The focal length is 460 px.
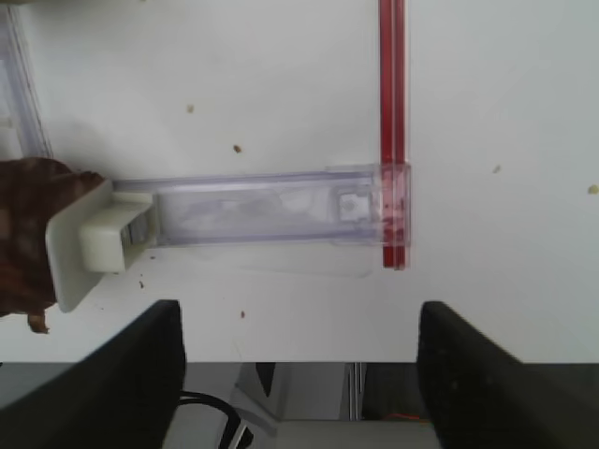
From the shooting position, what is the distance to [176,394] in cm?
11.2

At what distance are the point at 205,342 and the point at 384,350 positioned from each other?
9.6 cm

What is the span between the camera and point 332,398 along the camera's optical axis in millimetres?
616

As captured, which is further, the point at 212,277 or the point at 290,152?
the point at 212,277

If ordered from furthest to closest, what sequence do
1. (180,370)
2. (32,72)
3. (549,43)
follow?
(32,72) > (549,43) > (180,370)

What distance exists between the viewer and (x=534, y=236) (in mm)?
210

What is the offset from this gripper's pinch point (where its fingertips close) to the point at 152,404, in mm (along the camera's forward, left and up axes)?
(-22, 31, -8)

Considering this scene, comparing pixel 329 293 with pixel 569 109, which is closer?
pixel 569 109

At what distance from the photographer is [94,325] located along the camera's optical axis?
0.821ft

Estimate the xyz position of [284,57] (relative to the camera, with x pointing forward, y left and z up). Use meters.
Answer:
(0.192, 0.008, 0.064)

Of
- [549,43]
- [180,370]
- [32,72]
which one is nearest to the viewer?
[180,370]

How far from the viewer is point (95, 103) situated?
0.675ft

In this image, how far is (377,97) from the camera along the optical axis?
194mm

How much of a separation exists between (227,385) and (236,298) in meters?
0.28

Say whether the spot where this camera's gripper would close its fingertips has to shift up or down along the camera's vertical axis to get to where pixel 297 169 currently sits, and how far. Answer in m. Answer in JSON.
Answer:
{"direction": "up", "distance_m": 0.051}

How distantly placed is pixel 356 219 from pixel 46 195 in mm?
128

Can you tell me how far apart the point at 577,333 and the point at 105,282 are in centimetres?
24.0

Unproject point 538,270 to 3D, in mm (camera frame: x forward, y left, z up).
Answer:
(216, -111, -28)

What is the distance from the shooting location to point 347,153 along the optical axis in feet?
0.67

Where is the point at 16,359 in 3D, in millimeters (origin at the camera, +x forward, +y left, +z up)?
(264, 164, -86)

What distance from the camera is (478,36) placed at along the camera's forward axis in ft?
0.60

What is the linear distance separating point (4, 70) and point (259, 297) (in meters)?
0.16

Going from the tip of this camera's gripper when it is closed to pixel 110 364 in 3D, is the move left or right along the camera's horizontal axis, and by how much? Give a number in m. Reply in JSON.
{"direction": "left", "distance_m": 0.035}

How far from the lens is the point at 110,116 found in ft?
0.68

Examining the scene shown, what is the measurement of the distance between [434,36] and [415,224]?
3.22 inches

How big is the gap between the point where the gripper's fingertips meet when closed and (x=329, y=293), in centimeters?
11.2

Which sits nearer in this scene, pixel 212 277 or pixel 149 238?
pixel 149 238
